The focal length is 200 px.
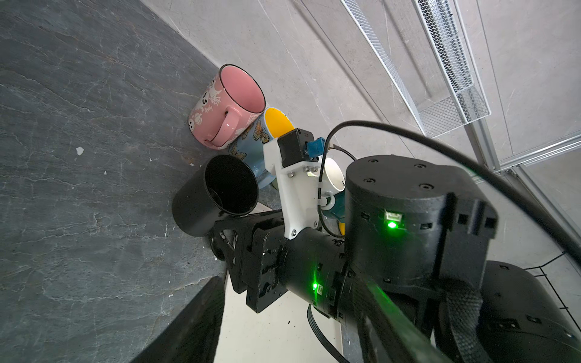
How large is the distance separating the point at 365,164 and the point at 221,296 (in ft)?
0.343

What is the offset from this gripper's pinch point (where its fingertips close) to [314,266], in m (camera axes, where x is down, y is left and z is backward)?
(0.019, -0.020, -0.067)

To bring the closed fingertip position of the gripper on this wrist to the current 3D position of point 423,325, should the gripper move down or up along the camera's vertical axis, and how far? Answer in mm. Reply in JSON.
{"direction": "down", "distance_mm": 33}

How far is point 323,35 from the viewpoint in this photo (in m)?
0.469

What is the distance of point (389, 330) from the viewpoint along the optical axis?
0.066 meters

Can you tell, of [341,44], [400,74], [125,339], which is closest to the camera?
[125,339]

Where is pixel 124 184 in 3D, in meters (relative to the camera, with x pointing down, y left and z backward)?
(0.015, 0.211, -0.257)

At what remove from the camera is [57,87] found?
0.248 meters

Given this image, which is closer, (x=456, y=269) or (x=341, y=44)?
(x=456, y=269)

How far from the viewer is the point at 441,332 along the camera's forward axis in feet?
0.364

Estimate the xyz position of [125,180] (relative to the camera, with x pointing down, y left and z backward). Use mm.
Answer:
(10, 212, -260)

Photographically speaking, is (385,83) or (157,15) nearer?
(157,15)

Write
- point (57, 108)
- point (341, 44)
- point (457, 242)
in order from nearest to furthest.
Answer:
point (457, 242) → point (57, 108) → point (341, 44)

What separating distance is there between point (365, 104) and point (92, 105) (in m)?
0.589

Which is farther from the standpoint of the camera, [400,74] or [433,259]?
[400,74]

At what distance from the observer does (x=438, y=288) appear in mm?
113

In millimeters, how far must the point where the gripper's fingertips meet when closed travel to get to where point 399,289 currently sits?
68

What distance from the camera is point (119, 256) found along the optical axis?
22.7 centimetres

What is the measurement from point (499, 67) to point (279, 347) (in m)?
0.755

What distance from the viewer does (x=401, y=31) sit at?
18.04 inches

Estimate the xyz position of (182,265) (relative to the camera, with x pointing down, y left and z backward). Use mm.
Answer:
(114, 142, -267)

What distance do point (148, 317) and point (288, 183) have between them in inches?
8.27

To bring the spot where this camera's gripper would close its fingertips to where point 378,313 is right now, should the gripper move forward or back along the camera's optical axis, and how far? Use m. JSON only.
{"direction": "back", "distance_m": 0.021}

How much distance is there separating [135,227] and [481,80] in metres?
0.797

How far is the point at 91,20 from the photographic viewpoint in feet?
1.031

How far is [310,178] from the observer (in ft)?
0.654

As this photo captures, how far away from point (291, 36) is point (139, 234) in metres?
0.467
